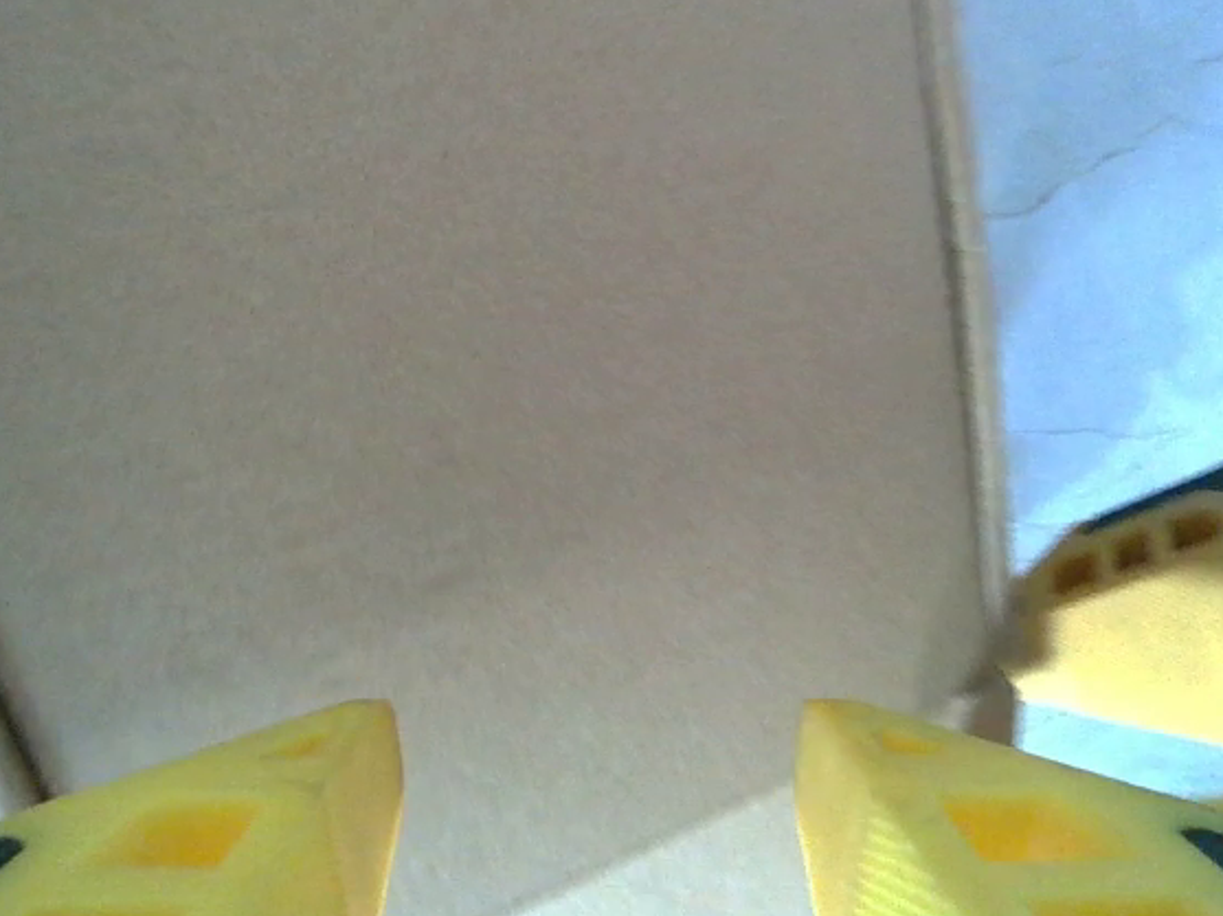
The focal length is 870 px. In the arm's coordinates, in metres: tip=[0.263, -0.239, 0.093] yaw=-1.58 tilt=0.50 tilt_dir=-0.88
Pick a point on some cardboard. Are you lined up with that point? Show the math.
Cardboard: at (438, 297)
Going straight down, the gripper lands at: (509, 643)
Error right in the picture ~ -0.008 m
Error up in the picture ~ 0.048 m
Picture right, in the arm's axes = (cos(yaw), sin(yaw)) = (cos(-1.58), sin(-1.58)) = (-0.009, -1.000)
Picture up, in the arm's axes = (-sin(yaw), cos(yaw)) = (1.000, -0.009)
Move = error right * picture right + error up * picture up = -0.008 * (-0.009, -1.000) + 0.048 * (1.000, -0.009) = (0.048, 0.008) m
Target = tip + move = (0.263, -0.239) + (0.048, 0.008) = (0.311, -0.231) m
Distance to move = sqrt(0.048**2 + 0.008**2) = 0.049 m
Lined up (within 0.02 m)? 0.049 >= 0.02, so no
